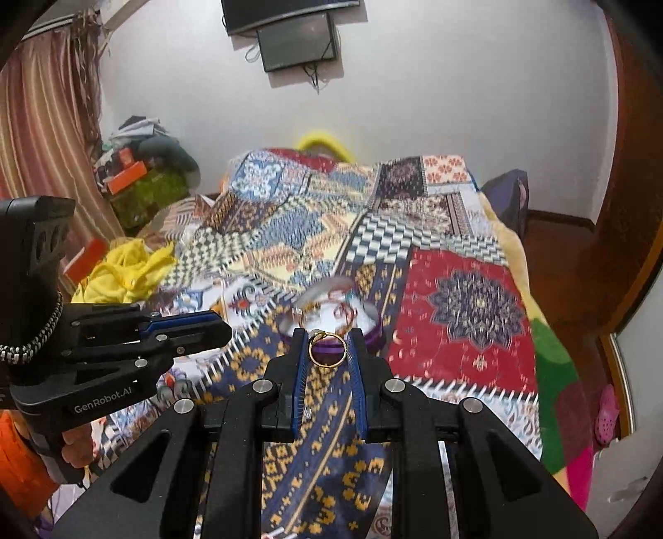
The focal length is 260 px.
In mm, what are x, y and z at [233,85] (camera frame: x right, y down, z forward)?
(-534, -1120, 1147)

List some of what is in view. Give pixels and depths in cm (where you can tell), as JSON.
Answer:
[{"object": "gold ring", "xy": [327, 350]}, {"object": "screen", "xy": [298, 37]}, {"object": "patchwork bedspread", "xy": [468, 314], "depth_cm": 23.6}]

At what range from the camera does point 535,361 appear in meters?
0.18

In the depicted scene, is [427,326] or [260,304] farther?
[260,304]

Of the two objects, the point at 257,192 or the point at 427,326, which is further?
the point at 257,192

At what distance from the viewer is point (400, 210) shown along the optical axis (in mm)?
581

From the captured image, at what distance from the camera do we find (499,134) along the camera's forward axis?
3.377ft

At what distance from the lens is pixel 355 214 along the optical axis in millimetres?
430

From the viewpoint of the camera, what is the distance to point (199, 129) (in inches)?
53.78

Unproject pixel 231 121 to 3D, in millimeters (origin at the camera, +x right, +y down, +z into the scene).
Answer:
(-574, -950, 1321)

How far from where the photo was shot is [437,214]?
20.78 inches

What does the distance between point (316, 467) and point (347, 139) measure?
57.80 inches

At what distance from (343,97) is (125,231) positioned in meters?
1.74

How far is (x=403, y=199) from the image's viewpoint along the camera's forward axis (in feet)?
2.04

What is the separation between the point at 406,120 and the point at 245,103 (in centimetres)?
93.2

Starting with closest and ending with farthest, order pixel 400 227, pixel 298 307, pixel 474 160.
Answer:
pixel 298 307
pixel 400 227
pixel 474 160

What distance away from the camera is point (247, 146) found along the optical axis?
143.3cm

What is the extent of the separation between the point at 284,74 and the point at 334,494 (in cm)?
159.0
